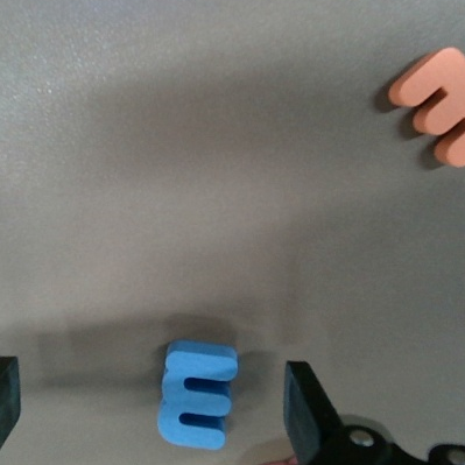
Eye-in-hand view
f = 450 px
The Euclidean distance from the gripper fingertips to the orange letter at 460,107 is 13.4cm.
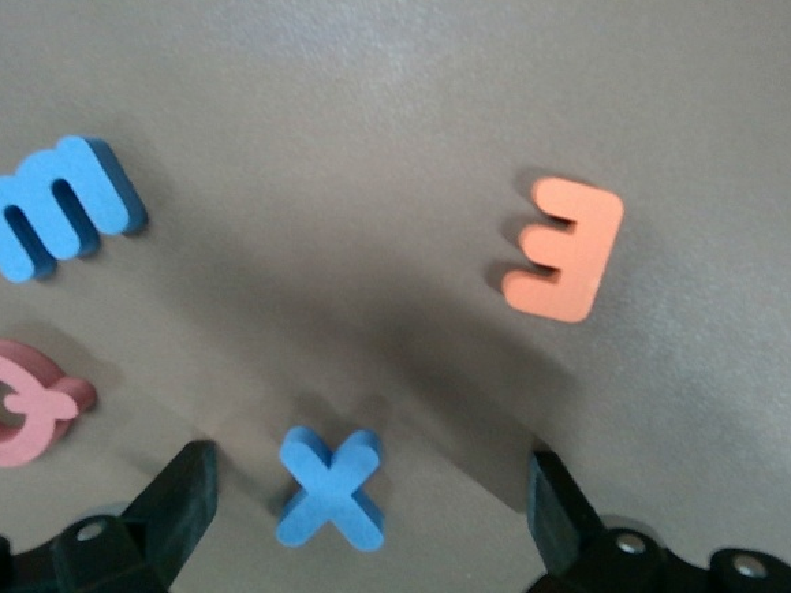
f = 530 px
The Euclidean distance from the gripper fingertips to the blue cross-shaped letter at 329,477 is 3.0cm.
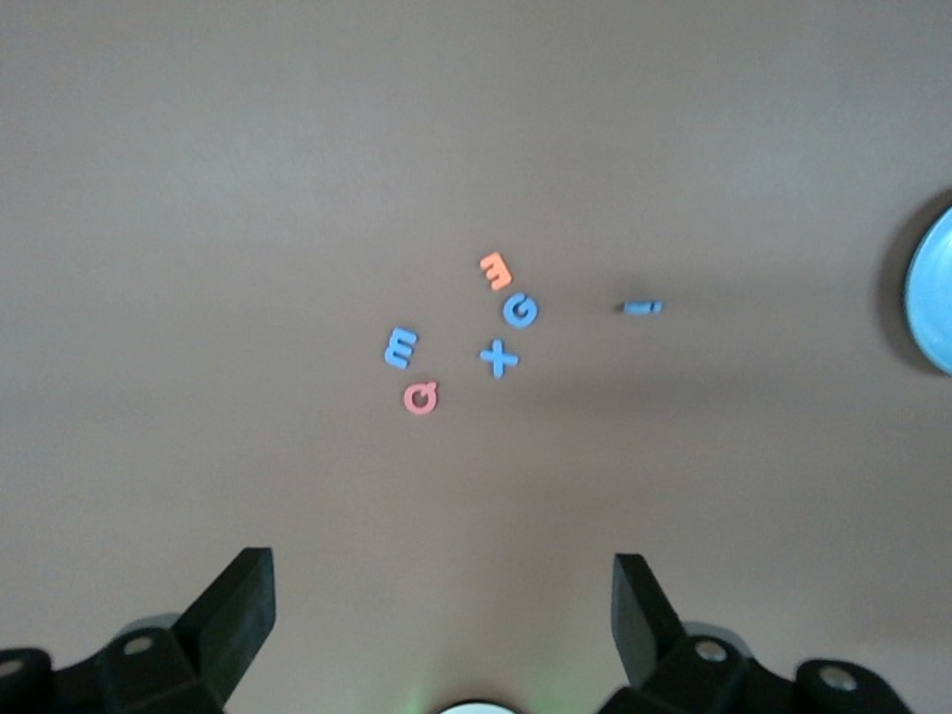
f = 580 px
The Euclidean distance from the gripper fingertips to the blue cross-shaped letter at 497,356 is 42.6cm.
